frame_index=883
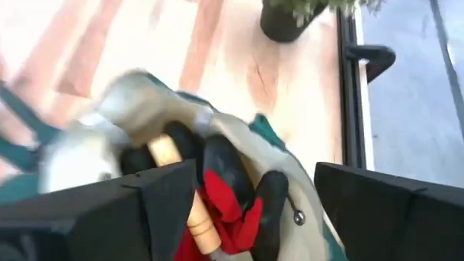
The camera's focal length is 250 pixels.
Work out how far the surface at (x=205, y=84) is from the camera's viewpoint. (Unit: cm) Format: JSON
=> {"answer_cm": 31.7}
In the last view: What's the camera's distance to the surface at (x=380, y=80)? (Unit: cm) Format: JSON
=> {"answer_cm": 152.2}
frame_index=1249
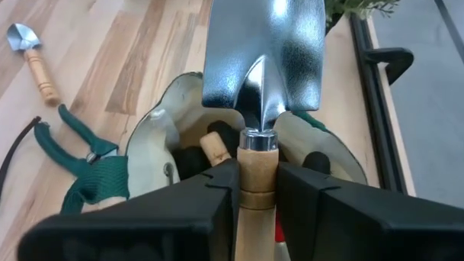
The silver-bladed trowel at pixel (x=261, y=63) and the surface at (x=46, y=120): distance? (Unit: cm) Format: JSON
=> {"answer_cm": 31.7}
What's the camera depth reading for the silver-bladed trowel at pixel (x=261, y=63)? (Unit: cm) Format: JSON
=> {"answer_cm": 10.0}
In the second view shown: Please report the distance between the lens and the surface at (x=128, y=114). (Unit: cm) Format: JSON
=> {"answer_cm": 31.8}
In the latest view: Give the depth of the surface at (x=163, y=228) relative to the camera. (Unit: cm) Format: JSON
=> {"answer_cm": 3.5}
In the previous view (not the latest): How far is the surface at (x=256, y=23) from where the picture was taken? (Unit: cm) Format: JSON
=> {"answer_cm": 37.0}
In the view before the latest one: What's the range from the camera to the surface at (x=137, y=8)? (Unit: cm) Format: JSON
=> {"answer_cm": 34.2}
